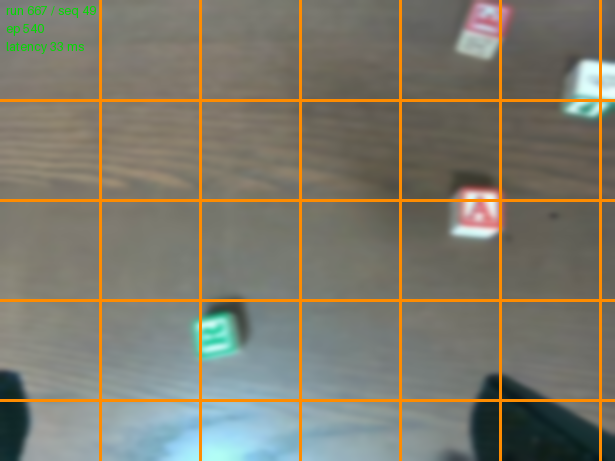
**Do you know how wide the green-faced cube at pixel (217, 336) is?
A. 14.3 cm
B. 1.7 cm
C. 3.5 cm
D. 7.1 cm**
C.

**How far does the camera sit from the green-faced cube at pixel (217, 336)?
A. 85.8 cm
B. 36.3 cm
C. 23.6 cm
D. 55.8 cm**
B.

